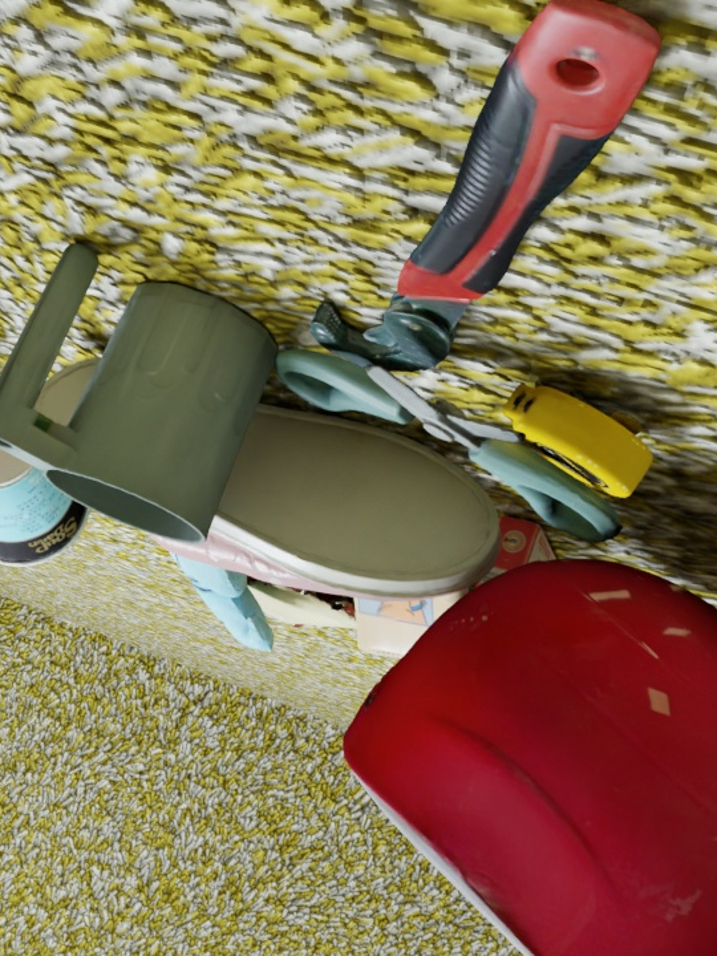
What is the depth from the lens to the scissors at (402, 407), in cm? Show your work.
Edges: (279, 352), (620, 525)
True span parallel to the image plane ≈ 17.5 cm
Apparent span = √((620 - 279)² + (525 - 352)²) = 382 px
Focal length ≈ 1220 px
Depth = focal length × true span / apparent span = 1220 × 17.5 / 382 = 55.9 cm
